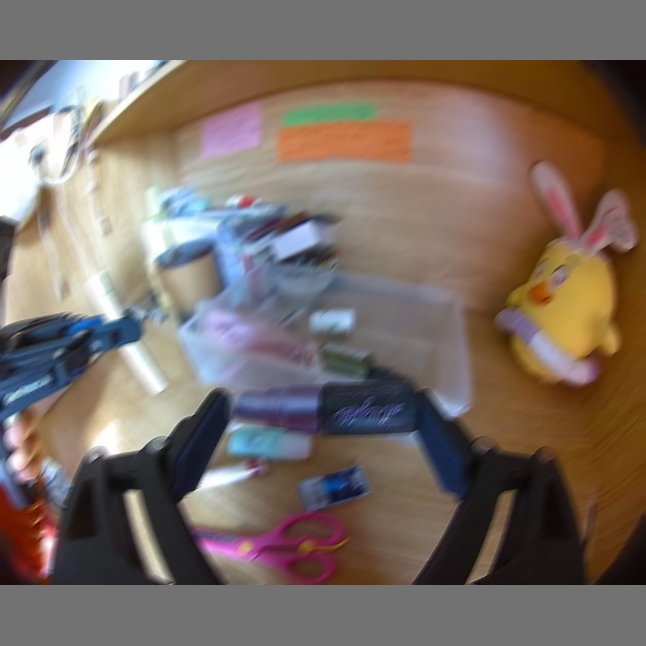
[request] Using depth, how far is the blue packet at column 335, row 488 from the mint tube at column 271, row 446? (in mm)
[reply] 64 millimetres.
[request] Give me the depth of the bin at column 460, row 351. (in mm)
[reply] 183 millimetres.
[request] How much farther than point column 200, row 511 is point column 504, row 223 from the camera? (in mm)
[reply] 108 millimetres.
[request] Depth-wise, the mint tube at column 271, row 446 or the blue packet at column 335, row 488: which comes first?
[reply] The blue packet.
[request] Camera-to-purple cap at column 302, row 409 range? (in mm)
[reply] 104 millimetres.
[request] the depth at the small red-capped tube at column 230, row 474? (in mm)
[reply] 168 millimetres.
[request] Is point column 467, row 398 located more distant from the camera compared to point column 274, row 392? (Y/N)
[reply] Y.
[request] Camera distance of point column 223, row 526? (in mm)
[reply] 140 millimetres.
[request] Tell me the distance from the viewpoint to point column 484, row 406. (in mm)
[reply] 215 millimetres.
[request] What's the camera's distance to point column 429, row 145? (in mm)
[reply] 244 millimetres.
